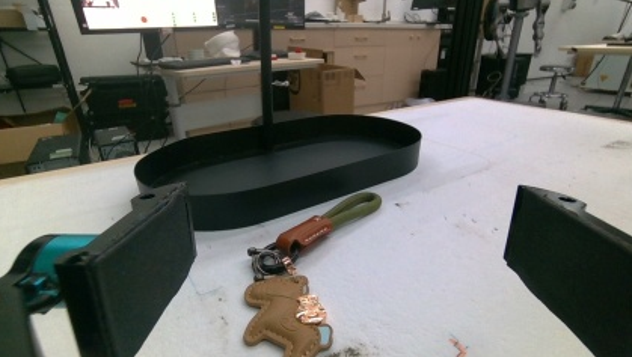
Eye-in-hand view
Question: What's the z-distance of the spot at pixel (x=178, y=42) from the camera, in cm?
Answer: 215 cm.

Question: Locate the tan leather animal-shaped charm with one point.
Answer: (x=288, y=311)

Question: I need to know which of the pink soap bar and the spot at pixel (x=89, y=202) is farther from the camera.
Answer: Not found.

Question: Give me the range from the camera to the spot at pixel (x=518, y=183). (in cm)
Answer: 31 cm.

